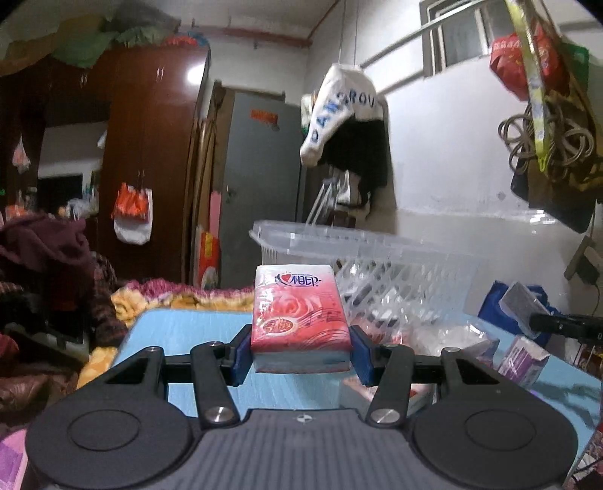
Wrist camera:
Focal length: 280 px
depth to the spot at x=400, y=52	1.180 m
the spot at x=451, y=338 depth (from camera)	0.212 m
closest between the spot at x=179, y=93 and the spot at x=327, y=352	The spot at x=327, y=352
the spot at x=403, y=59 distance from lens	1.173 m
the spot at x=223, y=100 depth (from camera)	2.502 m
